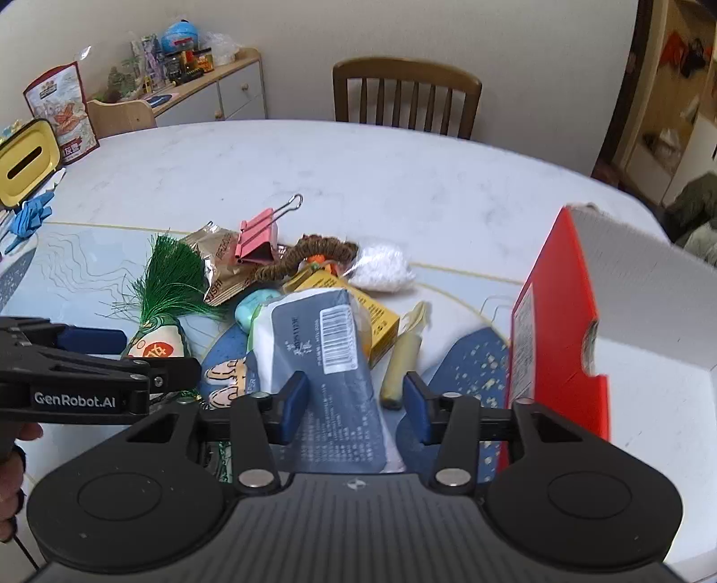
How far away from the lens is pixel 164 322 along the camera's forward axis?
0.20 metres

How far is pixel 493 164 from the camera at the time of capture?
0.42m

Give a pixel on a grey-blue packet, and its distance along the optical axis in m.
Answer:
(327, 358), 0.158 m

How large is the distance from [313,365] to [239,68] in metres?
1.06

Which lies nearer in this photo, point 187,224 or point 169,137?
point 187,224

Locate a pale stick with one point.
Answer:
[403, 354]

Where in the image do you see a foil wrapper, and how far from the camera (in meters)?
(218,265), 0.235 meters

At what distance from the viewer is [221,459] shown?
0.17 m

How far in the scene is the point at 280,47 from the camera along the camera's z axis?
88.9 centimetres

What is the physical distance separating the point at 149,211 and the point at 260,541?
1.365 feet

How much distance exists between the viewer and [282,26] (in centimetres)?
82.6

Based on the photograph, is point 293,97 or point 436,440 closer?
point 436,440

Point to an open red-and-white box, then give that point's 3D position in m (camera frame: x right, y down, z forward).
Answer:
[560,314], at (0.107, 0.007, 0.151)

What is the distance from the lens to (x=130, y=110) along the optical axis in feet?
1.73

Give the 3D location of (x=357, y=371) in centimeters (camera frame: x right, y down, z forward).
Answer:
(0.1, 3.2, 15.1)

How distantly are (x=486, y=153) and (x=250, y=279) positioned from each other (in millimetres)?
392

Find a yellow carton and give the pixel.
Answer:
[372,314]

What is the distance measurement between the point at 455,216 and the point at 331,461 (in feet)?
0.92

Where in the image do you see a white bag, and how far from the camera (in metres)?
[382, 265], 0.254 metres

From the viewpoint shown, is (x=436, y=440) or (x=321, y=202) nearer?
(x=436, y=440)

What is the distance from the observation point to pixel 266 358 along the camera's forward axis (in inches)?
6.81

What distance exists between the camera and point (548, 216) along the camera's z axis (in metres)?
0.34

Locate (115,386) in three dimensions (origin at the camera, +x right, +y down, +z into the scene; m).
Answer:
(-0.092, 0.033, 0.101)
